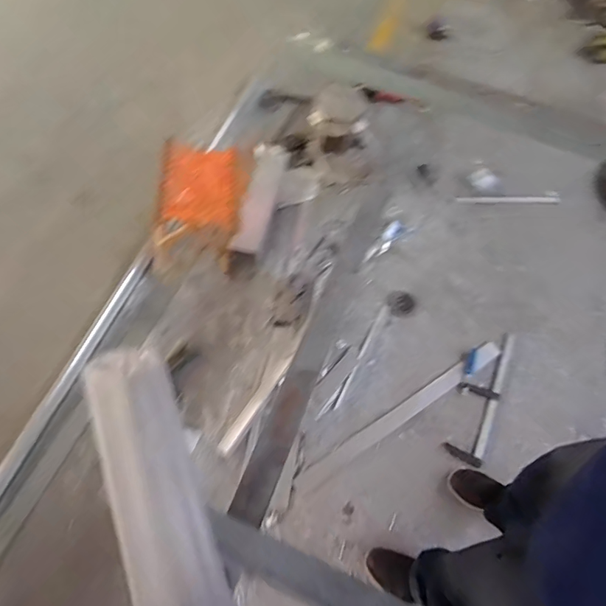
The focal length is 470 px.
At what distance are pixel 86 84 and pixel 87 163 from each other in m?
0.427

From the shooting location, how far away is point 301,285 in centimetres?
161.2

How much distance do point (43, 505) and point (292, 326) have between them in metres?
0.864

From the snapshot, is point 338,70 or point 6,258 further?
point 6,258

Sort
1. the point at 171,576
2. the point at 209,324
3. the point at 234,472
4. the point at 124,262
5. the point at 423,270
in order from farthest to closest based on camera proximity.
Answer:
the point at 124,262 → the point at 423,270 → the point at 209,324 → the point at 234,472 → the point at 171,576

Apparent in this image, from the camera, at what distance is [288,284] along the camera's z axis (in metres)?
1.555

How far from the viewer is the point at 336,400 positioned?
145.4 centimetres

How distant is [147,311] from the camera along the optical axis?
160.4 cm

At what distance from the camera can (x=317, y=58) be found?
1.643 m

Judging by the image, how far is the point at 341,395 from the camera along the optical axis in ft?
4.797

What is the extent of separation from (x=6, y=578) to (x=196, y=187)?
1.139 meters

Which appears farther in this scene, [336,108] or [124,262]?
[124,262]

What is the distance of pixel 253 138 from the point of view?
189.9 centimetres

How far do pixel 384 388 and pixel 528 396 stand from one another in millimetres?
480

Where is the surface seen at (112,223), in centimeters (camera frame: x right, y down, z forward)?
(-80.7, -33.6, 197.2)

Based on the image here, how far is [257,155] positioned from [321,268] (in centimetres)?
58.7

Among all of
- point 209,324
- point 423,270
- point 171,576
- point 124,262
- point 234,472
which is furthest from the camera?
point 124,262

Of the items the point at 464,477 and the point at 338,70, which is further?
the point at 338,70

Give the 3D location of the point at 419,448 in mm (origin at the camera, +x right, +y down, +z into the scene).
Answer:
(355, 442, 1413)

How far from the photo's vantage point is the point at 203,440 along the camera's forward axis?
1.363m

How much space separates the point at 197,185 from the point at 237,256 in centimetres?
35.8

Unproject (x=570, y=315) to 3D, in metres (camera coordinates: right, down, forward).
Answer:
(0.986, 0.047, 1.713)

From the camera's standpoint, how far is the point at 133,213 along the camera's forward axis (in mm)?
1939
